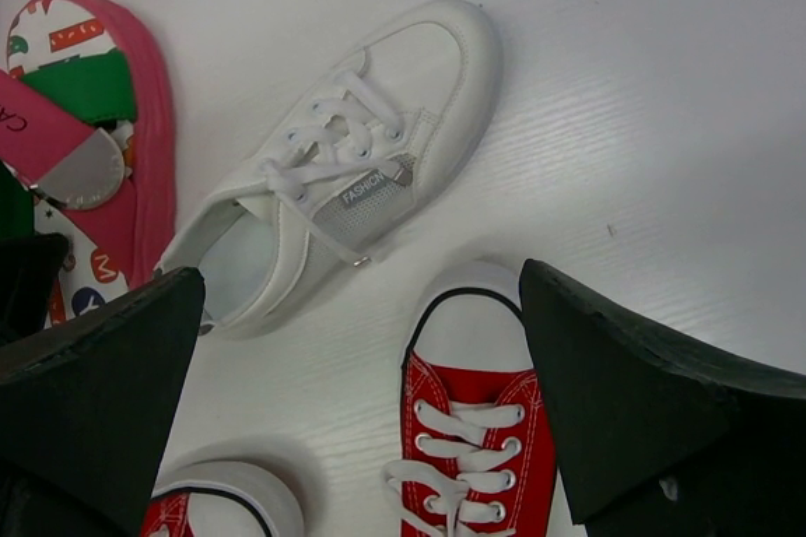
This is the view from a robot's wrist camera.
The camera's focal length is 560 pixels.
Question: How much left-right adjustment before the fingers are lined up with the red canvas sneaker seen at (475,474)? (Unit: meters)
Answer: 0.052 to the right

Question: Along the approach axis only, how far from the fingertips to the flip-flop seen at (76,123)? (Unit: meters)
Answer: 0.155

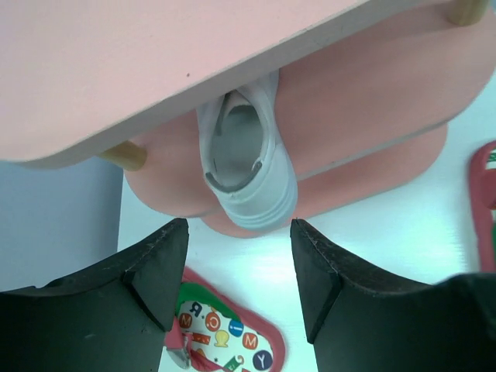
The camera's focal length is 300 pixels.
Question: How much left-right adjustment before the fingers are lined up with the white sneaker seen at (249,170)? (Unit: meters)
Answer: 0.005 to the right

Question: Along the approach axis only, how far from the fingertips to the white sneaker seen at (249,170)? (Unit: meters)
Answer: 0.074

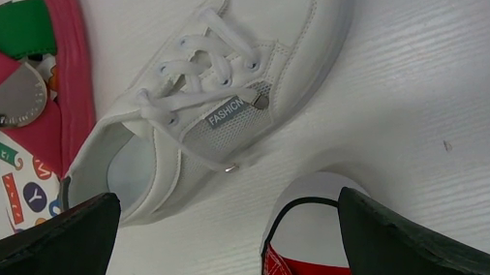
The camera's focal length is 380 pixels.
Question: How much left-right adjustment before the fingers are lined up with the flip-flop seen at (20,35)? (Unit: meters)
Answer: 0.157 to the left

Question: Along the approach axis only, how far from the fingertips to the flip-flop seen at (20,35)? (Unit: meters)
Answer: 0.164

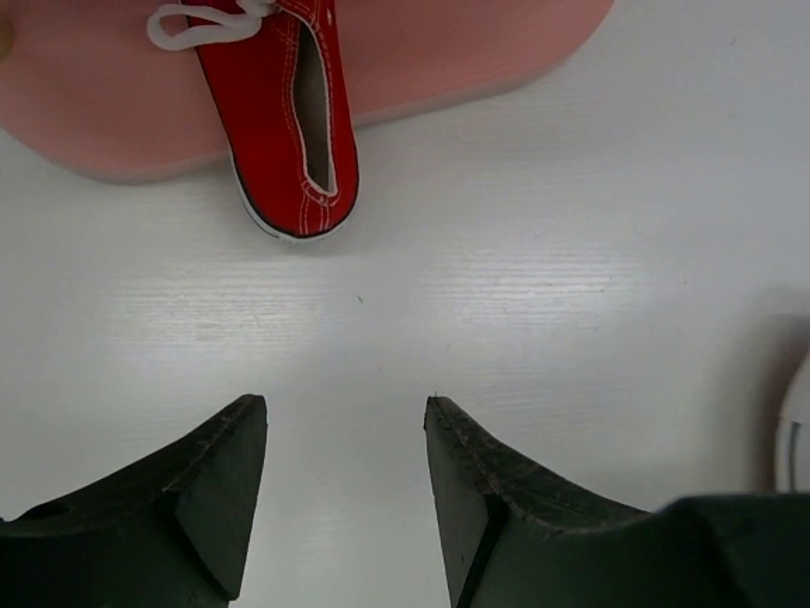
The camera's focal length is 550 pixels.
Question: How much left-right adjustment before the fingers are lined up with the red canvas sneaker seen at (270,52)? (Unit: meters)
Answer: 0.040 to the left

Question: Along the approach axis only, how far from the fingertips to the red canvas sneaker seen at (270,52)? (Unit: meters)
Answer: 0.193

